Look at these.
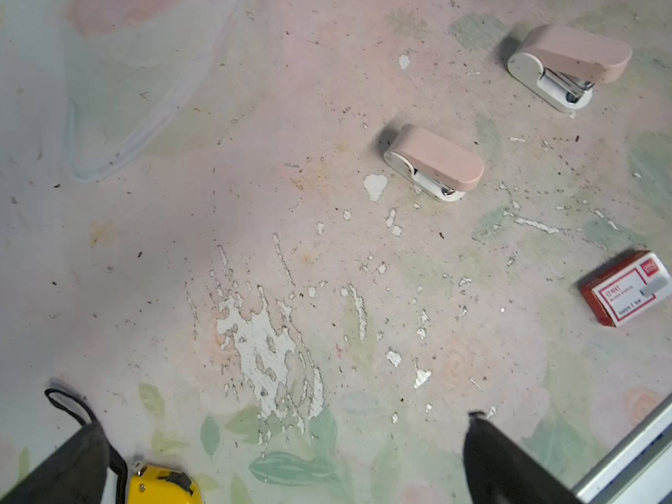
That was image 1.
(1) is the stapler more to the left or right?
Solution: right
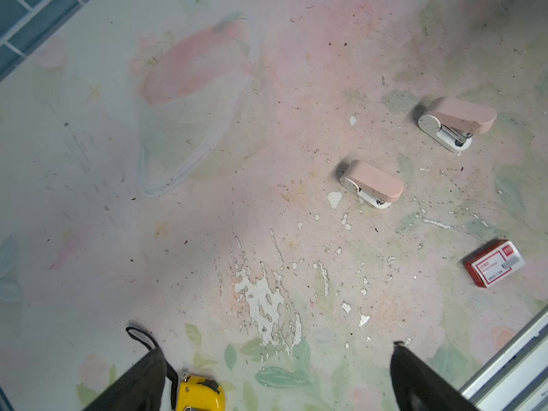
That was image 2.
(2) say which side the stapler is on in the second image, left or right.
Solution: right
